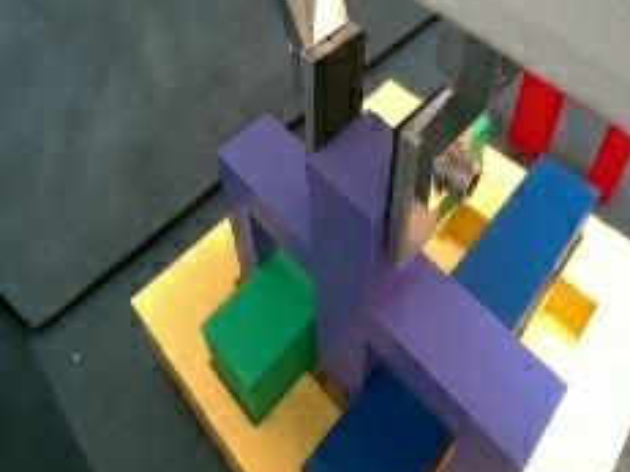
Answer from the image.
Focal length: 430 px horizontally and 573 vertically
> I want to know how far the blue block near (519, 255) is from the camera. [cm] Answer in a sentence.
The estimated depth of the blue block near (519, 255) from the camera is 22.0 centimeters.
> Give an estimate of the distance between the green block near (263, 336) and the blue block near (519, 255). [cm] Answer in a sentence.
The real-world distance between the green block near (263, 336) and the blue block near (519, 255) is approximately 13.3 centimeters.
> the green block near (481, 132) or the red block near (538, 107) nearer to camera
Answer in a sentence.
Between the green block near (481, 132) and the red block near (538, 107), the one that comes first in depth is the green block.
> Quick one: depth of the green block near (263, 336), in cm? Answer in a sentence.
The image puts the green block near (263, 336) at a depth of 19.6 centimeters.
